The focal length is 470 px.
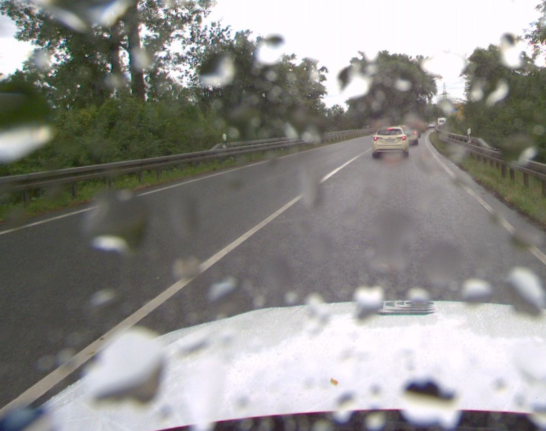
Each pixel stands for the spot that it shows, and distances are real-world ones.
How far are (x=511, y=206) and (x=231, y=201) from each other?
5.59m

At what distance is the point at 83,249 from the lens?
7.00 metres

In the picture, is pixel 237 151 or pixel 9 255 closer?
pixel 9 255

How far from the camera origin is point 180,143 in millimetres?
20222

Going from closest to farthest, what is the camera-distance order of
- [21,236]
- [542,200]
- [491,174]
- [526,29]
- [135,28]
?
1. [542,200]
2. [21,236]
3. [491,174]
4. [526,29]
5. [135,28]

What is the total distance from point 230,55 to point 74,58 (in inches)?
398

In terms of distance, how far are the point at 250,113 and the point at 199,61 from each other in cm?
720

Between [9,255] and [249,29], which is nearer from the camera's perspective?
[9,255]

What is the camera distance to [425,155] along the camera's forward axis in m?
21.8

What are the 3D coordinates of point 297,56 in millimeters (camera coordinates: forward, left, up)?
(45591, -2302, 15328)

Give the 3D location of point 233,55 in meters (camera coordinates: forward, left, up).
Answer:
(33.97, 2.75, 11.23)

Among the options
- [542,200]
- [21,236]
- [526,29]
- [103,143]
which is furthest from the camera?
[526,29]

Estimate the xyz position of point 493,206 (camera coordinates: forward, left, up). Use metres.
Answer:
(7.99, -3.93, 0.08)

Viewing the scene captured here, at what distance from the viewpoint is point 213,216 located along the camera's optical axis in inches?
346

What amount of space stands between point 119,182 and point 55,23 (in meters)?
21.7

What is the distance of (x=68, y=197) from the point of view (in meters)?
12.2

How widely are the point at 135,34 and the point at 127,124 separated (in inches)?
549

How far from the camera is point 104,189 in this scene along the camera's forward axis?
12.7 metres

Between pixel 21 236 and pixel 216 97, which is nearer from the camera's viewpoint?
pixel 21 236

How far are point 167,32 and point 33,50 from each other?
8.06 meters

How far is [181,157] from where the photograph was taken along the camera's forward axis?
16332mm

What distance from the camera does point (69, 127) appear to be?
1609cm

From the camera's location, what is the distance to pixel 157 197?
11.6 m
